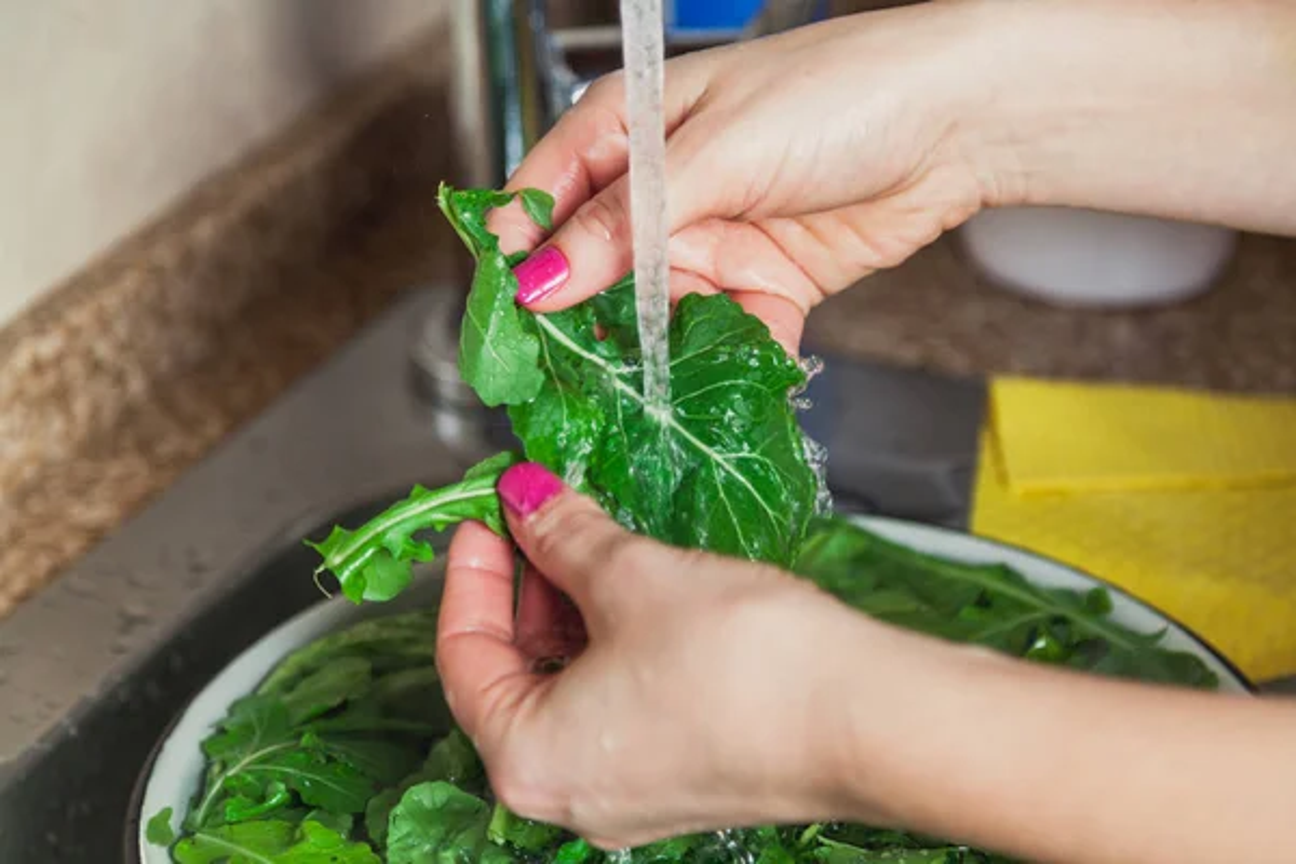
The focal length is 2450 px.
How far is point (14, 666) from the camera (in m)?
0.80
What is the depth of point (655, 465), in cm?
66.8
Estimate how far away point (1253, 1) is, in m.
0.72
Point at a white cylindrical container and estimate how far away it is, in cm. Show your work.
Location: (1096, 255)
Endpoints: (962, 245), (1225, 264)
Size in the image = sqrt((1225 - 962)^2 + (264 - 245)^2) = 264 px
Actual size: about 11.5 cm
Depth = focal length * actual size / size in the image = 2450 * 11.5 / 264 = 106.7 cm
